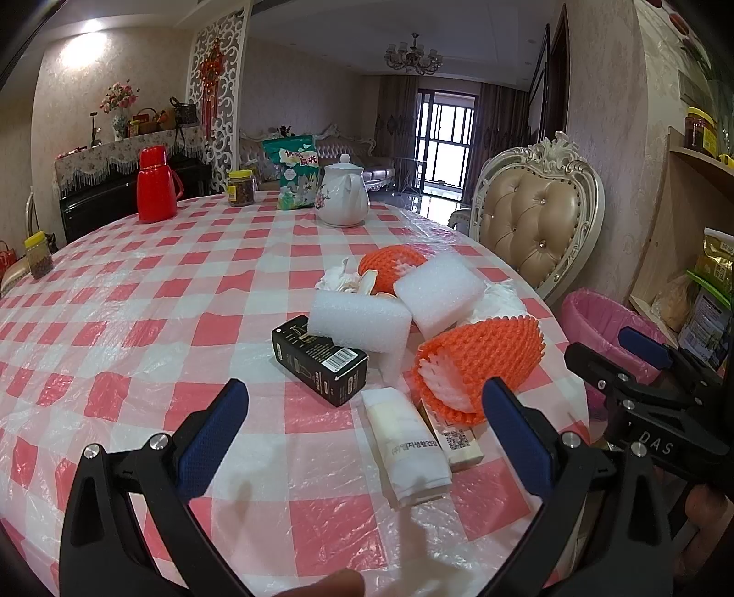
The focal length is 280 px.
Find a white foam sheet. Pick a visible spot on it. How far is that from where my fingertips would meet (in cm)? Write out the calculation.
Where the fingertips would meet: at (365, 375), depth ≈ 13.1 cm
White foam sheet: at (442, 291), depth ≈ 23.7 cm
Ahead = object depth - fingertip depth = 23.7 - 13.1 = 10.6 cm
Right of the fingertips ≈ 6.5 cm
Down from the fingertips ≈ -4.4 cm
Distance = √(ahead² + right² + down²) = √(10.6² + 6.5² + (-4.4)²) = 13.2 cm
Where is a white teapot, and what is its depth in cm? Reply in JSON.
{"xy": [342, 199], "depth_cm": 58.2}
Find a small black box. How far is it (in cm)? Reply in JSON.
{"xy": [330, 369], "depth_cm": 21.2}
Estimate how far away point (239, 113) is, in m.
1.87
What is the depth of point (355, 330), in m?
0.23
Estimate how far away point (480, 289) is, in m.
0.24
